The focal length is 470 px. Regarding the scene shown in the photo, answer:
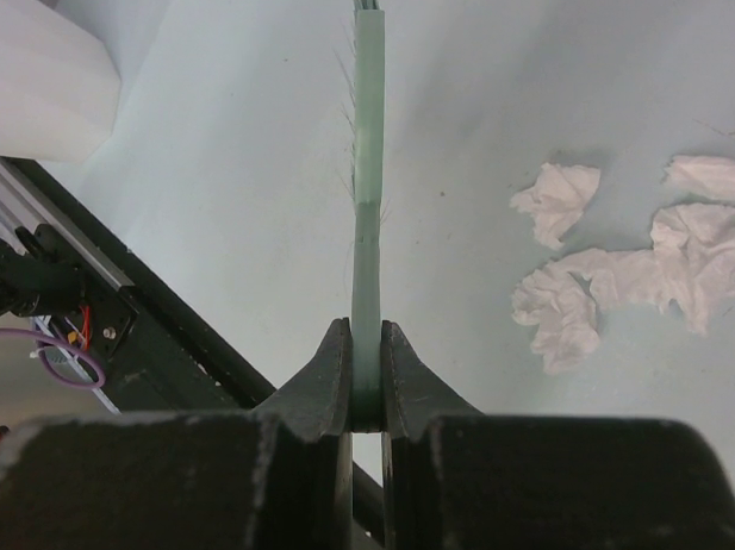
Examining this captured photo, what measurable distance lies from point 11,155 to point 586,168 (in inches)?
23.50

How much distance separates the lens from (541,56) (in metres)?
0.37

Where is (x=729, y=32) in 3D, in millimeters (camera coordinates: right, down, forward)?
(257, -172, 324)

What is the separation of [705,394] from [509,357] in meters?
0.14

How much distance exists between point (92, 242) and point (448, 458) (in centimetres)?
65.9

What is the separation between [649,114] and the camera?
0.34 meters

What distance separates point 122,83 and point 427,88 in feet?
1.25

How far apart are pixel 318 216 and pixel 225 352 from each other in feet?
0.59

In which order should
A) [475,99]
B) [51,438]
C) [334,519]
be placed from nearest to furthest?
[51,438]
[334,519]
[475,99]

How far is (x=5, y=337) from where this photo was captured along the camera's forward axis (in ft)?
2.05

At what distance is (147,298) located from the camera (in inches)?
21.48

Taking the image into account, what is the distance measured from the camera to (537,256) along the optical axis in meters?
0.37

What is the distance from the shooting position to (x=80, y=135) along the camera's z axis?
1.770 feet

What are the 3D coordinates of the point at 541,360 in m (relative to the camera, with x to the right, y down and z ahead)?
(0.140, 0.068, 0.371)

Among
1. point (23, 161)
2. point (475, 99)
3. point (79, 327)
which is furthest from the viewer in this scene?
point (23, 161)

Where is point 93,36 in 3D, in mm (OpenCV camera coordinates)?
(-326, -285, 554)

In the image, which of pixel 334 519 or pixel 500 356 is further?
pixel 500 356

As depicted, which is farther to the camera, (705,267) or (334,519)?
(705,267)

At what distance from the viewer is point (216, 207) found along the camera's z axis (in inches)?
19.63

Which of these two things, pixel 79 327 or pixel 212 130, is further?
pixel 79 327

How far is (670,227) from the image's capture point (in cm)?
33.6

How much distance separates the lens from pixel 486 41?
1.282 feet

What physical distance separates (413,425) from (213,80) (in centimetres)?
52.2
